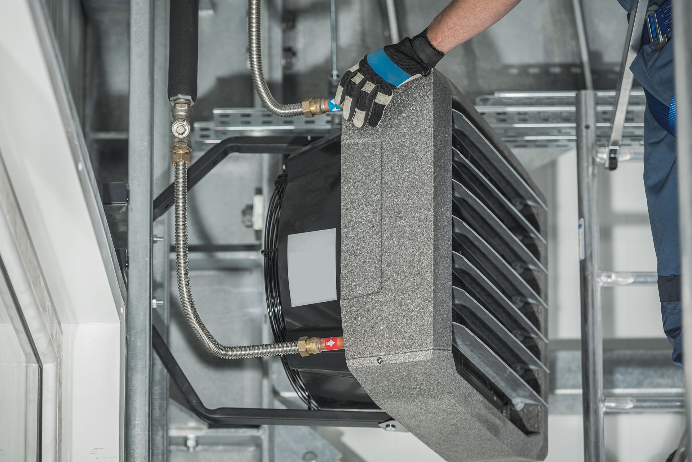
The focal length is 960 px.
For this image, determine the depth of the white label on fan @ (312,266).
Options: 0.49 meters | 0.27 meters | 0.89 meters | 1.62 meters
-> 1.62 meters
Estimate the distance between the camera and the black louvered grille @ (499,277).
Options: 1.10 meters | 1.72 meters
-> 1.72 meters
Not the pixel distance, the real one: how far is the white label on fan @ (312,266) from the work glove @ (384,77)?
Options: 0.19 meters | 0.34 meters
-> 0.34 meters
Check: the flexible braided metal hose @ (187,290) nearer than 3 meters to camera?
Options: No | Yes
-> Yes
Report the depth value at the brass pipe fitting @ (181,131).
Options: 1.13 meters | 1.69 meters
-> 1.69 meters
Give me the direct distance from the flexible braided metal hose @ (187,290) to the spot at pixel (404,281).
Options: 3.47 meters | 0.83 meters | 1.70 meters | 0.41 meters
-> 0.41 meters
